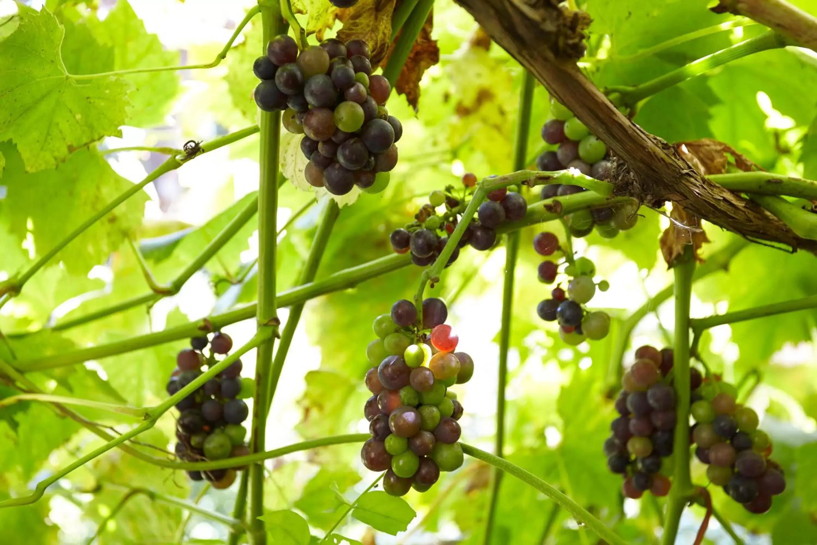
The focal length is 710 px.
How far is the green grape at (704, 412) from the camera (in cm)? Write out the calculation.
Endpoints: (690, 411), (714, 411)
True size ≈ 2.2 cm
Size in pixels = 714 − 690 = 24 px
Depth = focal length × true size / size in pixels = 710 × 2.2 / 24 = 65.1 cm
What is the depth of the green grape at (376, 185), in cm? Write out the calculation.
Endpoints: (388, 172), (370, 194)
True size ≈ 2.1 cm
Size in pixels = √((388 − 370)² + (194 − 172)²) = 28 px
Depth = focal length × true size / size in pixels = 710 × 2.1 / 28 = 53.2 cm
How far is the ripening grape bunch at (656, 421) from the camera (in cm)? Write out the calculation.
Endpoints: (673, 352), (624, 495)
True size ≈ 14.9 cm
Size in pixels = √((673 − 624)² + (495 − 352)²) = 151 px
Depth = focal length × true size / size in pixels = 710 × 14.9 / 151 = 70.1 cm
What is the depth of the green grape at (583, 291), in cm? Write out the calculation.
Endpoints: (582, 275), (582, 304)
True size ≈ 2.6 cm
Size in pixels = 304 − 275 = 29 px
Depth = focal length × true size / size in pixels = 710 × 2.6 / 29 = 63.7 cm
